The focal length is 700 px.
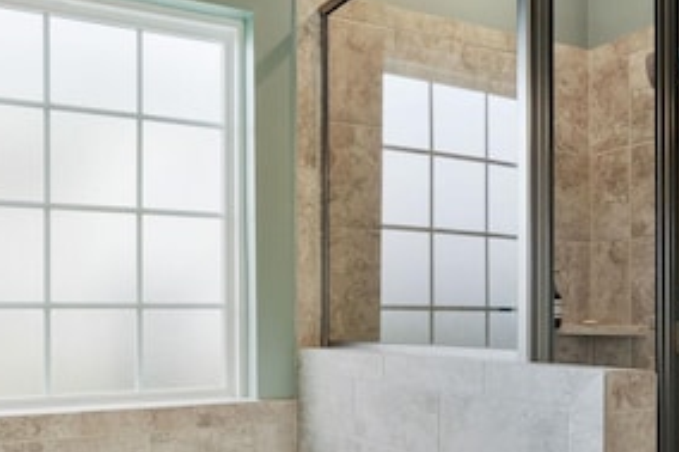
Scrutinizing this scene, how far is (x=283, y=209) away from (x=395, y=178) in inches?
13.7

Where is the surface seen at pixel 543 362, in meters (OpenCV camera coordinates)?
(0.41, 0.29, 1.50)

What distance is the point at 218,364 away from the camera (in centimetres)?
215

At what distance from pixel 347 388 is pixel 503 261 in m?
0.58

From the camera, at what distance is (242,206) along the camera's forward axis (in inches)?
87.4

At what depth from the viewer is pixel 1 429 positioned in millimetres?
1666

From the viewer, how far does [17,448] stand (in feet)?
5.53

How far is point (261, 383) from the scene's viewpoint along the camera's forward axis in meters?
2.11

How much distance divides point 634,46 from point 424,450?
3.99 ft

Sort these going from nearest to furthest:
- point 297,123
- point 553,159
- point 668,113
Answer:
point 553,159
point 668,113
point 297,123

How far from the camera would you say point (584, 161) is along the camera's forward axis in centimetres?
191

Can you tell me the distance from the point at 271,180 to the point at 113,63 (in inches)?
23.0

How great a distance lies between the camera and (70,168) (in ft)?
6.55

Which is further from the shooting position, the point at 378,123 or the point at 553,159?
the point at 378,123

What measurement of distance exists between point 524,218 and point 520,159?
13cm

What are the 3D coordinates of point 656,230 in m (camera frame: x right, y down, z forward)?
(0.76, 0.03, 1.89)

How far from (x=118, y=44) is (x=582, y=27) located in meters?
1.28

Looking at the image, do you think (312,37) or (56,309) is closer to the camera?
(56,309)

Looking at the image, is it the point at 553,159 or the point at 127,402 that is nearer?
the point at 553,159

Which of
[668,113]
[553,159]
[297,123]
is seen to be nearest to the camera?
[553,159]

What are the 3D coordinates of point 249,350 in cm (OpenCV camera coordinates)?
(-28, 39, 214)

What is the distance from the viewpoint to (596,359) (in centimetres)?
189

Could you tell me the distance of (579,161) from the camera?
1.86 metres
